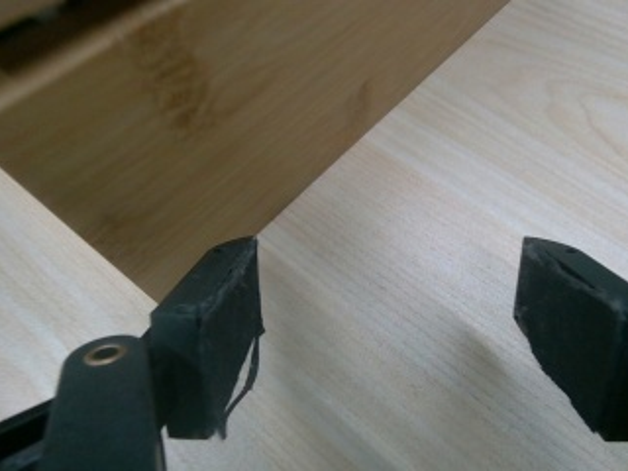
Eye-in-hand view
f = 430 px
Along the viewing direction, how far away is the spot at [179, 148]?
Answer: 91mm or so.
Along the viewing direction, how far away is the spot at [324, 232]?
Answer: 134mm or so.
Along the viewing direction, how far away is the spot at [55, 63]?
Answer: 65mm or so.
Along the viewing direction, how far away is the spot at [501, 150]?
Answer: 144mm or so.
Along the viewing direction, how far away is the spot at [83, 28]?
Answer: 67mm or so.
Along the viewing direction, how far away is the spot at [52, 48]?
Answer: 65mm or so.
